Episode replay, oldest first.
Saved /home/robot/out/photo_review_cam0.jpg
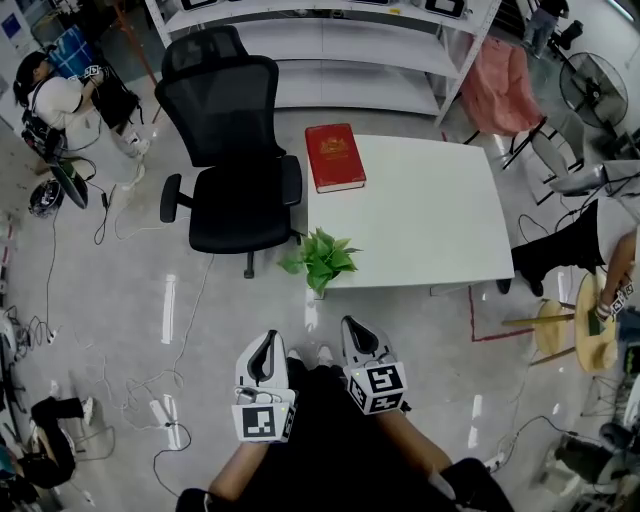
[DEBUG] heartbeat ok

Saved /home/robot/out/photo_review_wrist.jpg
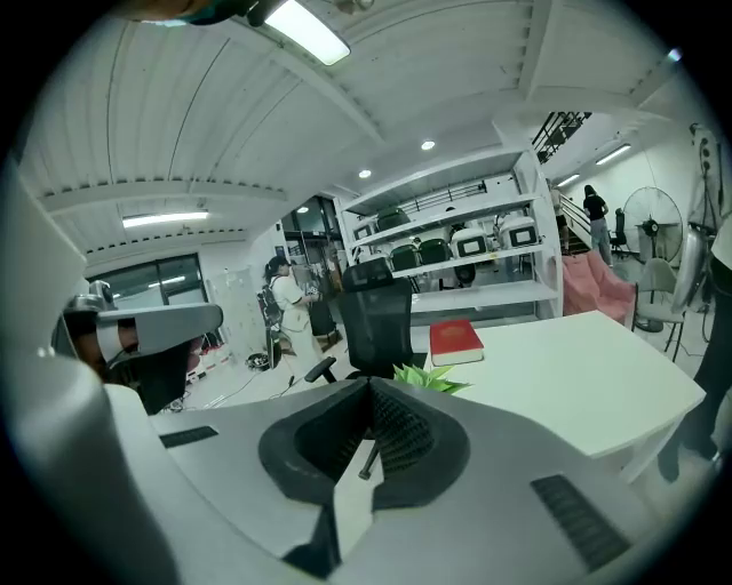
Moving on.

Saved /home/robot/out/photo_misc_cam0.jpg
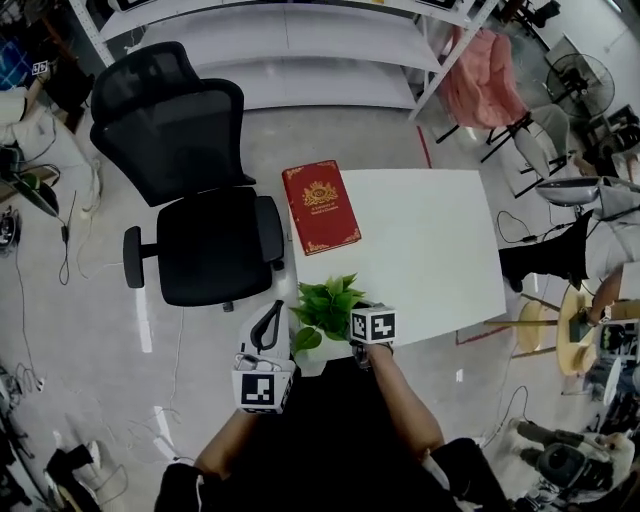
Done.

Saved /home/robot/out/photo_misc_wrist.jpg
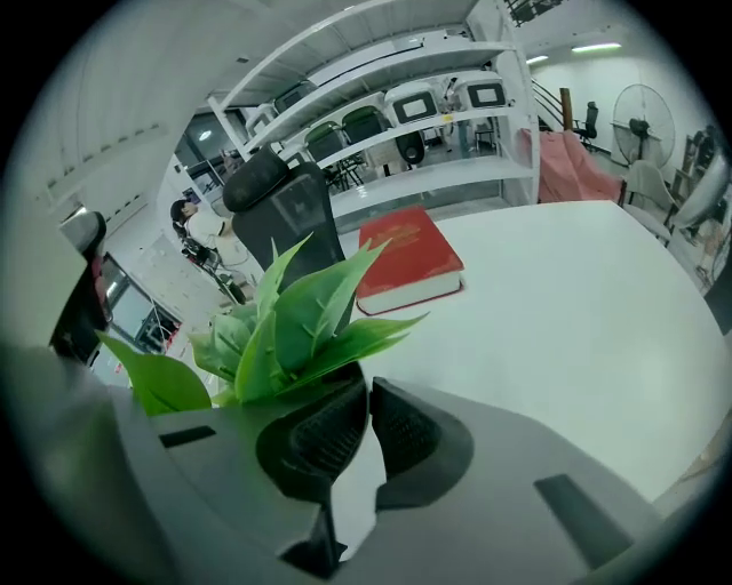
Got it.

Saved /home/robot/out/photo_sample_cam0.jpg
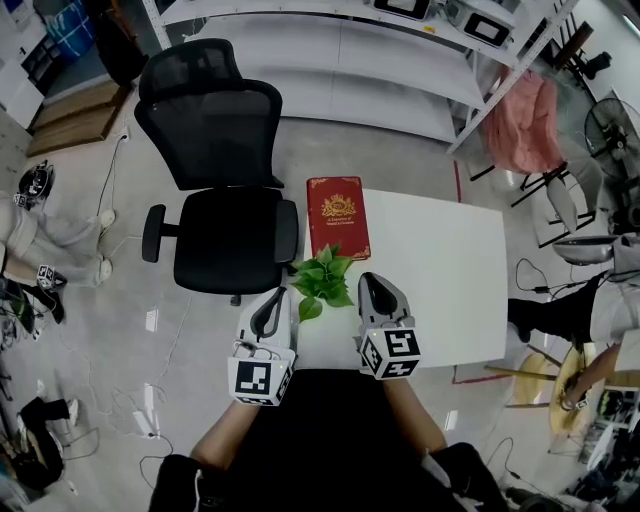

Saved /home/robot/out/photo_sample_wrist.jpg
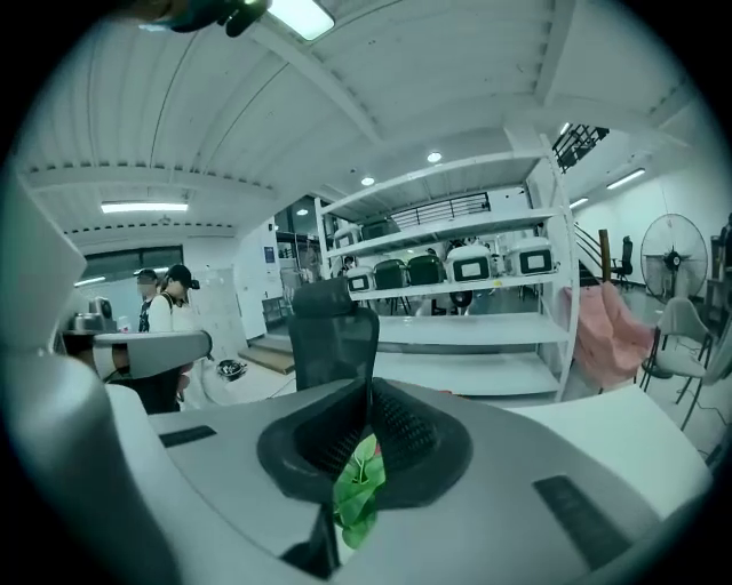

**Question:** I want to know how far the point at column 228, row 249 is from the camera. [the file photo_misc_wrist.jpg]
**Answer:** About 1.31 m.

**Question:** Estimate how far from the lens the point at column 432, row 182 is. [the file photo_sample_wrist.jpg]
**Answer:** About 1.19 m.

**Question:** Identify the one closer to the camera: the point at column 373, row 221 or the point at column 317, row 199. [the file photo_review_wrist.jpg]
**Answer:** The point at column 373, row 221.

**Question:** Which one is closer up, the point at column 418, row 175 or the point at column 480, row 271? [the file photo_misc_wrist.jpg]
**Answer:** The point at column 480, row 271.

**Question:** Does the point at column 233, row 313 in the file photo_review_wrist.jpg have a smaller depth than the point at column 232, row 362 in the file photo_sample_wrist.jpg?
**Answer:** Nope.

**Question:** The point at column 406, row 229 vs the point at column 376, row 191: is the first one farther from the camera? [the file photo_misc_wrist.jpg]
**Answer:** Nope.

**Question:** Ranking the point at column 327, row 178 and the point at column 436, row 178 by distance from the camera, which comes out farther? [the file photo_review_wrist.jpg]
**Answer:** The point at column 327, row 178.

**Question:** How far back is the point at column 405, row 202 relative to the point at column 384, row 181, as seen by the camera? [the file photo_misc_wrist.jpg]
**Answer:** About 0.31 m.

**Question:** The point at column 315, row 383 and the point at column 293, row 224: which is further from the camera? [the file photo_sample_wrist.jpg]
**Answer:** The point at column 293, row 224.

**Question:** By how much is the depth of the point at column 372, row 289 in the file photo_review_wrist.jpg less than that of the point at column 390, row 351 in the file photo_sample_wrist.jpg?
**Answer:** 1.04 m.

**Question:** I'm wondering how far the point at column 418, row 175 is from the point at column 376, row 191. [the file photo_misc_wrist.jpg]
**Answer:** About 0.38 m.

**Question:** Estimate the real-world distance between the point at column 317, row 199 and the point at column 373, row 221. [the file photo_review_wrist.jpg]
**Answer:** About 5.87 m.

